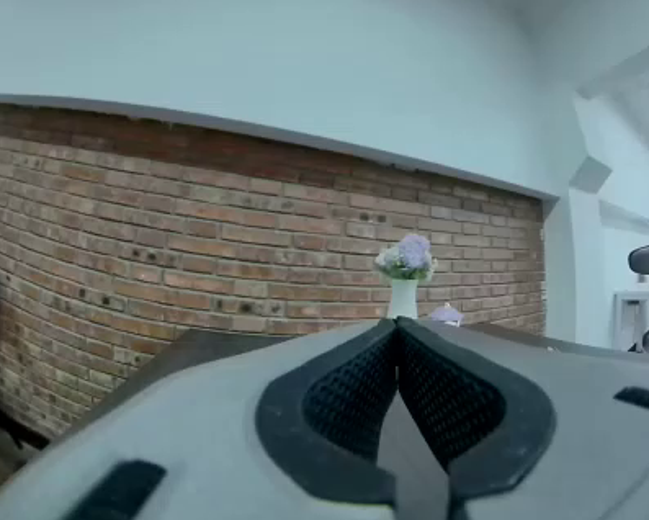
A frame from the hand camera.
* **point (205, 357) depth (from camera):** 25.0 in
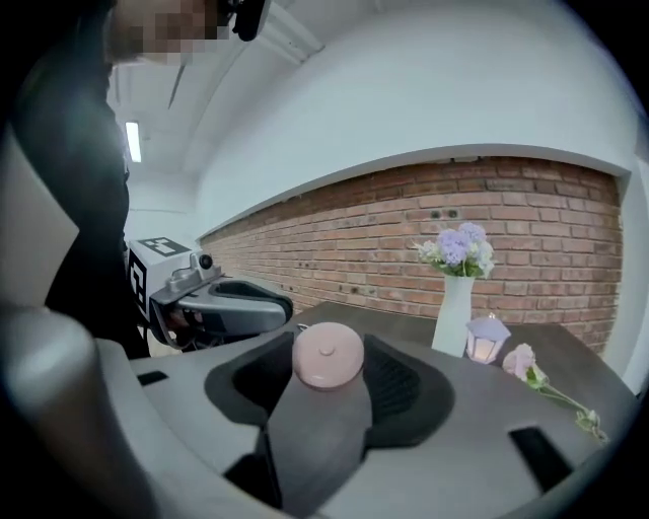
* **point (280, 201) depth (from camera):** 41.4 in
